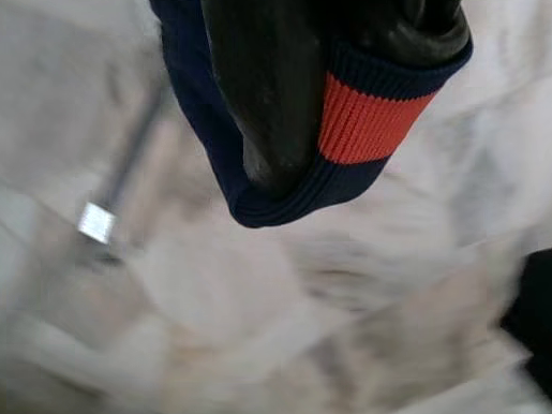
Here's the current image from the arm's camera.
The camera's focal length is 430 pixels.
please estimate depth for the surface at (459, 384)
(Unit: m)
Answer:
The surface at (459, 384) sits about 0.940 m away.
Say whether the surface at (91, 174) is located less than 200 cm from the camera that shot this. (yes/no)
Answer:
yes
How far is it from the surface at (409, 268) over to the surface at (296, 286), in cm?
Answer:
About 22.9 cm apart.
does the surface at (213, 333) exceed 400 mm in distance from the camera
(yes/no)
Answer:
yes
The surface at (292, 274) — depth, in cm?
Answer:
Its depth is about 83.5 cm.
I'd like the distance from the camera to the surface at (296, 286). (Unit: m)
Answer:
About 0.845 m.
